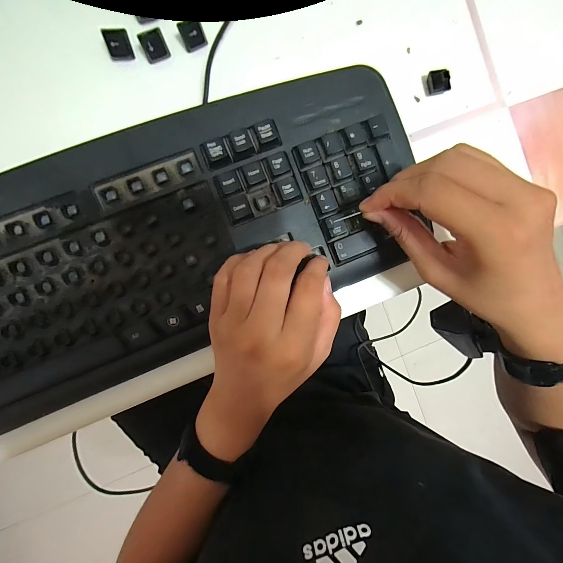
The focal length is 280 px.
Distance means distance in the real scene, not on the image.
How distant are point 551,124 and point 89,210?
0.396 meters

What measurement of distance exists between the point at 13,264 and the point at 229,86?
0.203 m

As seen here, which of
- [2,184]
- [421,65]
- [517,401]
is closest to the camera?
[2,184]

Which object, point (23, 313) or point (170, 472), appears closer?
point (23, 313)

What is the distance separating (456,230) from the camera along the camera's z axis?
0.469ft

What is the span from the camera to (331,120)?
8.18 inches

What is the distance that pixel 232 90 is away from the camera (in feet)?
0.702

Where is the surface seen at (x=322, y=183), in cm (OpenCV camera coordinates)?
(3.0, -7.3, 20.4)

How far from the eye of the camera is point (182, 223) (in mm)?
204

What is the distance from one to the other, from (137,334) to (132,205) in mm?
93

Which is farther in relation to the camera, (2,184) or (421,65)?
(421,65)

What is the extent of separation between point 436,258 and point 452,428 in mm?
1144

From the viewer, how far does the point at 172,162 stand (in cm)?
20.0

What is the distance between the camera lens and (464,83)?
0.239 m

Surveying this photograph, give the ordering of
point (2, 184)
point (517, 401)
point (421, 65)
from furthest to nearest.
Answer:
point (517, 401) > point (421, 65) > point (2, 184)

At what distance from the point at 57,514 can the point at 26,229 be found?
3.726 ft

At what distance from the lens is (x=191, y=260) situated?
0.681ft

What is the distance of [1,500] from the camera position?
821 mm

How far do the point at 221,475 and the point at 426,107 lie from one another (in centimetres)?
35.3

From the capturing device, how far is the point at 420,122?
0.236 meters

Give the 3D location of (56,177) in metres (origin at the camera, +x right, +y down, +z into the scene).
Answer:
(-0.155, -0.071, 0.190)

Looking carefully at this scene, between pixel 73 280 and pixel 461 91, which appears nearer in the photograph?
pixel 73 280

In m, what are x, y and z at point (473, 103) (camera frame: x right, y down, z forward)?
(0.167, -0.155, 0.240)
